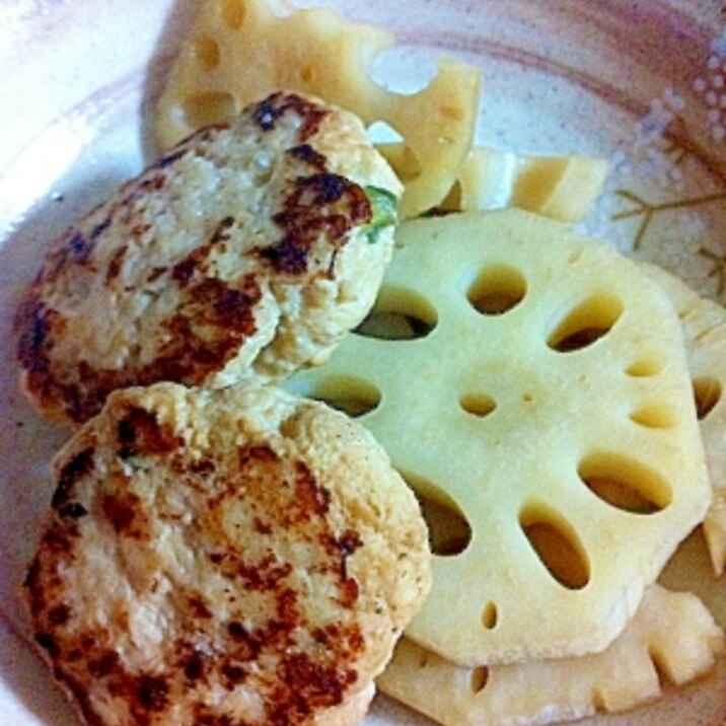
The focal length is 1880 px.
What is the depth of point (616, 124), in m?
0.284
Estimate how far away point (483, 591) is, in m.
0.243
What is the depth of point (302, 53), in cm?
27.1
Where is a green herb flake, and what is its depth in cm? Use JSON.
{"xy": [379, 211], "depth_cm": 24.3}
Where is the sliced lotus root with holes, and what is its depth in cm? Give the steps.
Position in the image: (528, 429)
Endpoints: (477, 216), (580, 651)
Span in pixels = sqrt((580 - 477)**2 + (651 - 216)**2) = 447 px
Real span ~ 6.0 cm
Distance from the camera = focal length * real span / span in pixels = 1880 * 6.0 / 447 = 25.2 cm
